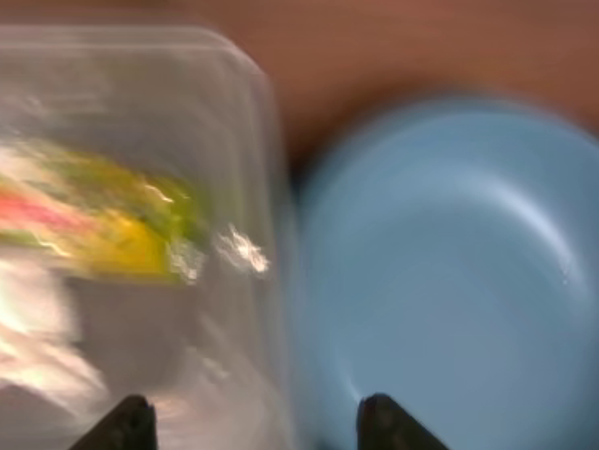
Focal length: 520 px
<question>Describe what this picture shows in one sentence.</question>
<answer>A blurry close-up shows a clear plastic container holding shiny packages beside a round blue dish on a brown surface, with two dark gripper tips at the bottom edge.</answer>
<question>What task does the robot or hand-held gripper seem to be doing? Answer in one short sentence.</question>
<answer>It seems to be picking up or moving wrapped items between the clear bin and the dish.</answer>
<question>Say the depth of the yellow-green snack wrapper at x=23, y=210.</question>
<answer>The depth is 199 millimetres.</answer>
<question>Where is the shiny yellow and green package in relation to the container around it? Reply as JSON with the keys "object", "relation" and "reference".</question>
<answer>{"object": "shiny yellow and green package", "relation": "in", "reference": "clear plastic container"}</answer>
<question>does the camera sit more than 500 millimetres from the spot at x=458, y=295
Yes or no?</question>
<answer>No</answer>
